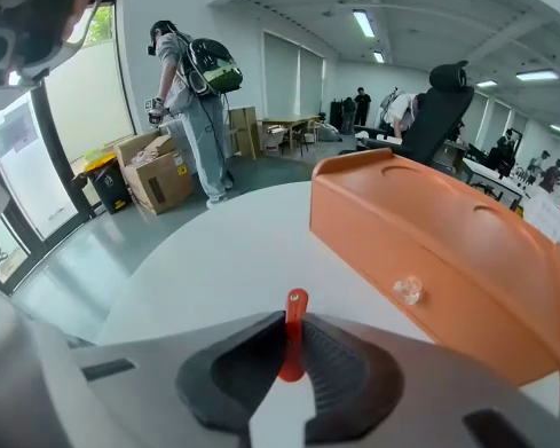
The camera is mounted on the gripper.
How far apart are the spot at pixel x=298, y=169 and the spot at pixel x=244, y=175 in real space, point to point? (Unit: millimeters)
826 millimeters
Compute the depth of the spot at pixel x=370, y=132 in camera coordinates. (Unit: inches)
39.7 inches
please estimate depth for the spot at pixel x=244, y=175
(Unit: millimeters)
2488 millimeters
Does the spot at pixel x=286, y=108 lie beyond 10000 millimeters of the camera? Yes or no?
No
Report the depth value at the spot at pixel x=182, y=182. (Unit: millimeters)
1655 millimeters
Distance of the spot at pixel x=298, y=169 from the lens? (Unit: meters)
2.624 meters
